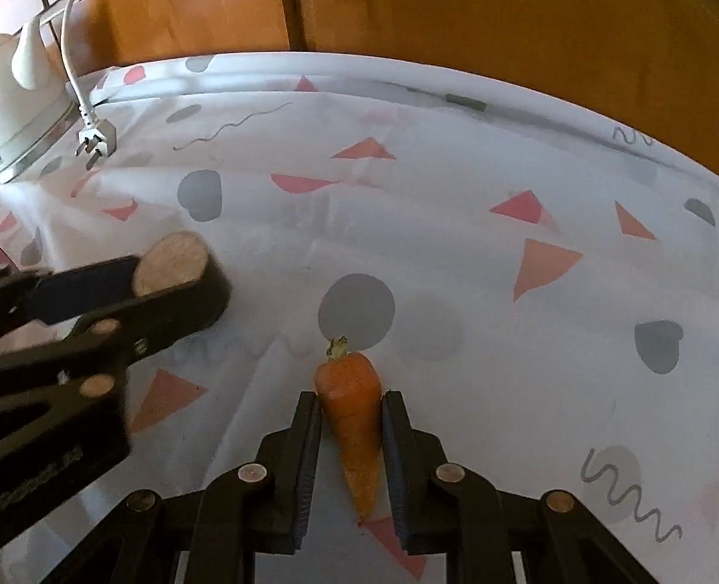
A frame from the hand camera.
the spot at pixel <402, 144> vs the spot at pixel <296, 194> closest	the spot at pixel <296, 194>
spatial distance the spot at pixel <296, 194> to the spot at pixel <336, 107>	11 centimetres
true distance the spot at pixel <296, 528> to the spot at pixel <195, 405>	8 centimetres
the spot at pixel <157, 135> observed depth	24 centimetres
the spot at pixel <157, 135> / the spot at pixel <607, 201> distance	32 centimetres
